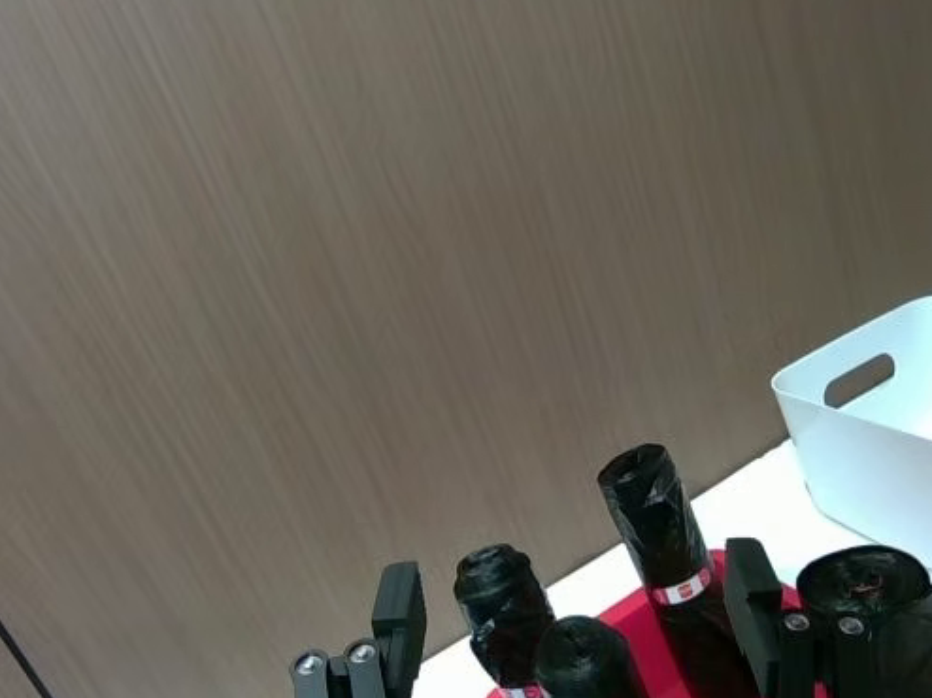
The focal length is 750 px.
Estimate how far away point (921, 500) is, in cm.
46.9
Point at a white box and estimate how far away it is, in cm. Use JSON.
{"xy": [902, 472], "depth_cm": 47.1}
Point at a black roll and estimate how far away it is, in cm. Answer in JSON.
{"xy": [591, 681], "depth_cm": 27.8}
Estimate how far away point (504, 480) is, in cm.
58.9
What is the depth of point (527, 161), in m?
0.563
